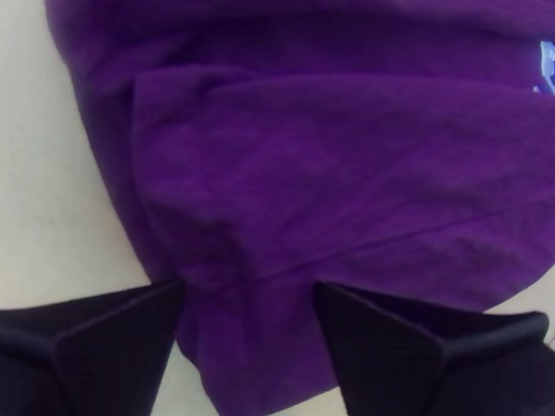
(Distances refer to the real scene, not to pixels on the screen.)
Report the point-to-point distance between the spot at pixel (48, 77) and the spot at pixel (406, 4). Tell me briefly.

The distance is about 153 mm.

please estimate depth for the spot at pixel (48, 77)
Tell me briefly.

That's 92 mm.

In this picture, how far from the camera is the spot at pixel (159, 294)? Tell me briefly.

82 mm.

The spot at pixel (499, 181) vs the spot at pixel (295, 29): how much deeper into the scene is the first? Tell me briefly.

The spot at pixel (499, 181) is 46 mm farther back.

